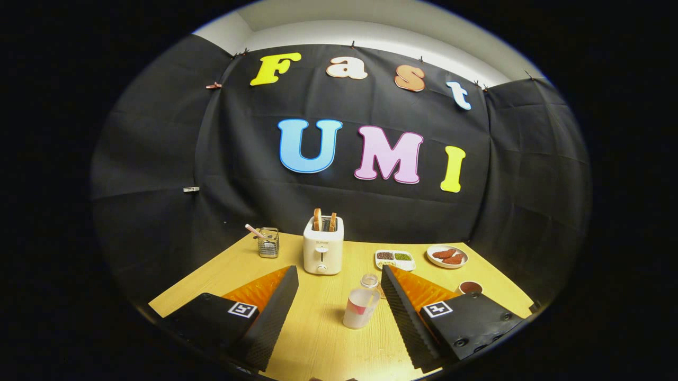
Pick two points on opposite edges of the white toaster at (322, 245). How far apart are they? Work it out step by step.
Physical span: about 11.1 cm
Endpoints: (303, 245), (342, 245)
Span in the image = 342 - 303 = 39 px
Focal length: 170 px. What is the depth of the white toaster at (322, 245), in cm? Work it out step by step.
Distance from the camera = focal length * physical span / span in the image = 170 * 11.1 / 39 = 48.4 cm
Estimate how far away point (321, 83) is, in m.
0.719
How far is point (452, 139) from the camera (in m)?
0.827
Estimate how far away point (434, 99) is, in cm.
78.1
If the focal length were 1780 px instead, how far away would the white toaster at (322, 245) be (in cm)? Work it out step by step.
Distance from the camera = focal length * physical span / span in the image = 1780 * 11.1 / 39 = 506.6 cm
